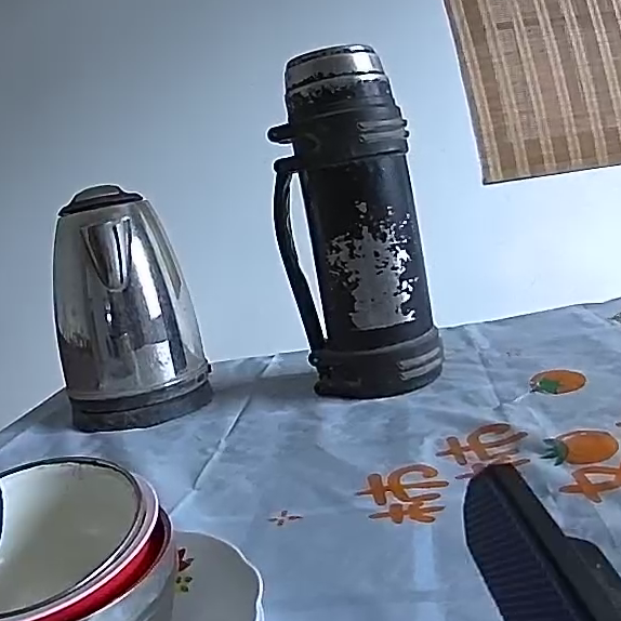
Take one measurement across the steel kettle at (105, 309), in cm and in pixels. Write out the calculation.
Physical span ≈ 14.6 cm
Endpoints: (55, 321), (187, 292)
Span in pixels = √((187 - 55)² + (321 - 292)²) = 135 px
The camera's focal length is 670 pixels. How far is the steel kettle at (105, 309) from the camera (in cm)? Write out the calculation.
Depth = focal length · physical span / span in pixels = 670 · 14.6 / 135 = 72.5 cm
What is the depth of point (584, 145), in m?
1.737
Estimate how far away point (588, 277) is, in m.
1.769
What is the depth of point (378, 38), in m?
1.808
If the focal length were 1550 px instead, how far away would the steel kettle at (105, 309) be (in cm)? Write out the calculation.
Depth = focal length · physical span / span in pixels = 1550 · 14.6 / 135 = 167.6 cm
